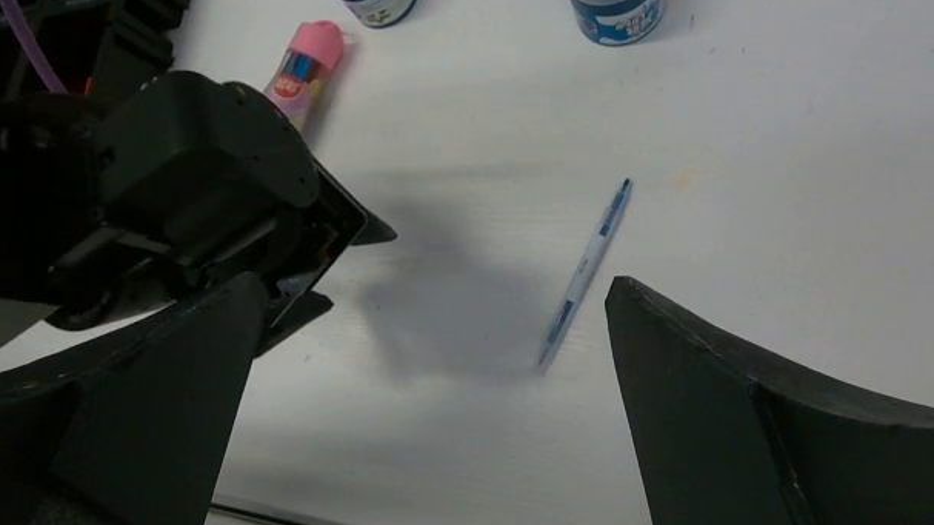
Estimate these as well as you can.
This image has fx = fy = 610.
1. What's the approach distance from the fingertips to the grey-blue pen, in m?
About 0.153m.
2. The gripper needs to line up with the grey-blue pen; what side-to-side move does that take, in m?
Right 0.094m.
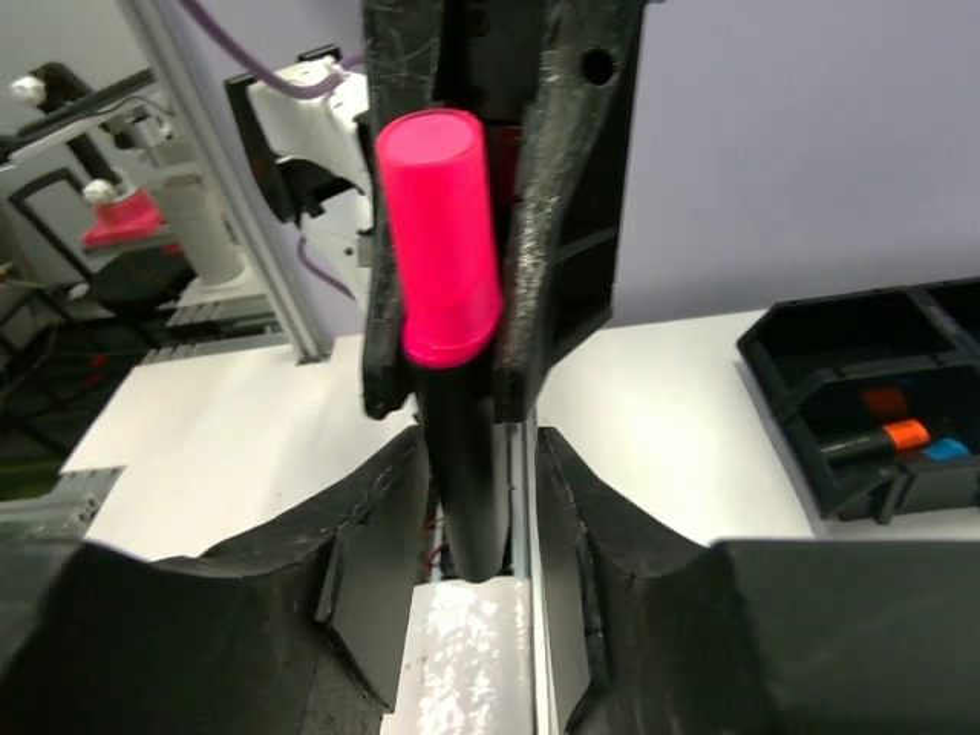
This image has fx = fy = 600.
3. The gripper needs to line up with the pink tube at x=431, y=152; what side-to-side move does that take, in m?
Left 0.004m.
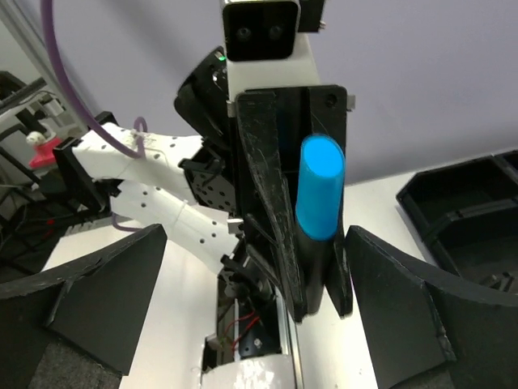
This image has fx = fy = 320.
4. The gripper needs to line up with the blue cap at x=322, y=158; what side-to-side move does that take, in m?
Right 0.026m.
